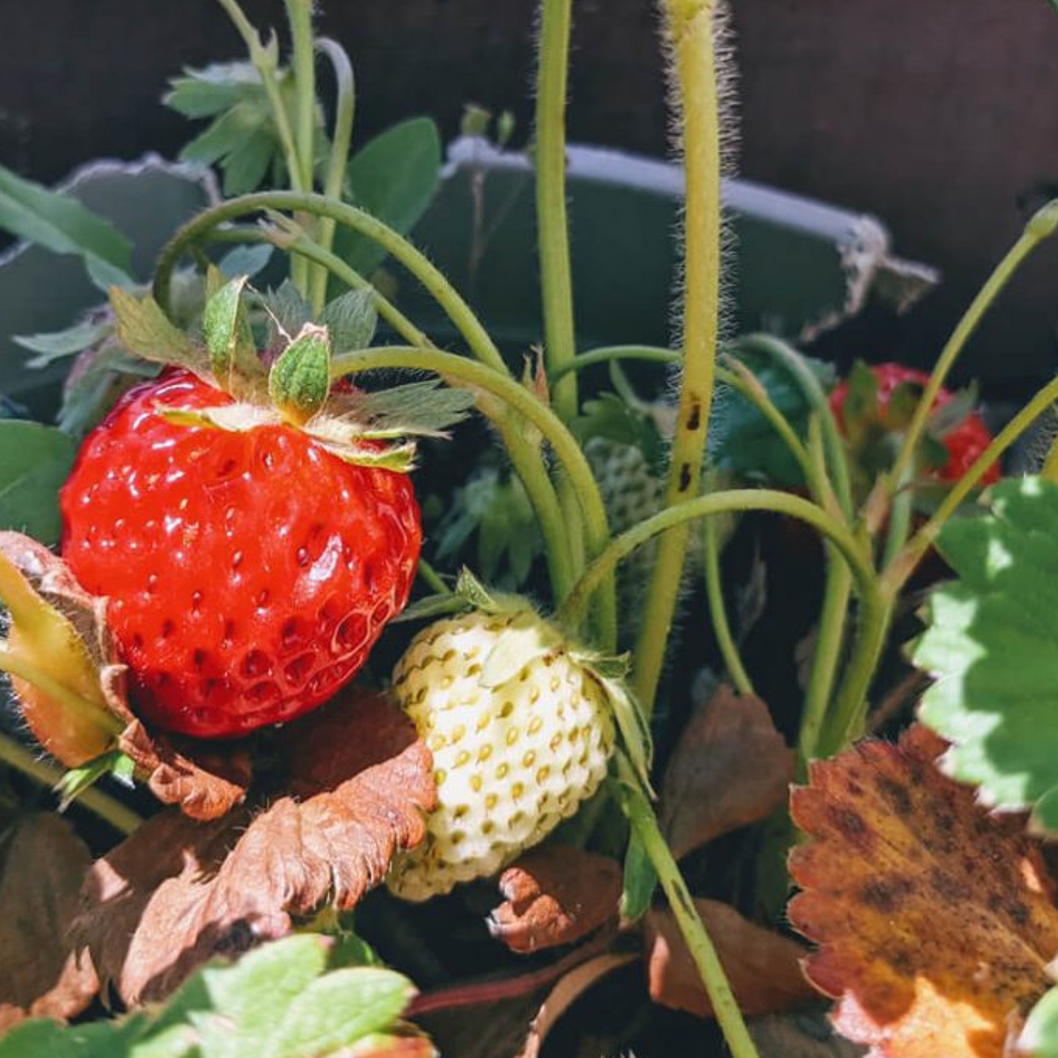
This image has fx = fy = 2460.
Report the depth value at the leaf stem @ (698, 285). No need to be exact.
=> 22 cm.
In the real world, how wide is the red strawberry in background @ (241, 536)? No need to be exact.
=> 3 cm.
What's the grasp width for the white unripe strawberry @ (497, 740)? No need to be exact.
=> 2 cm.
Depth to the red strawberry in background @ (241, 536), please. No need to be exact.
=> 22 cm.
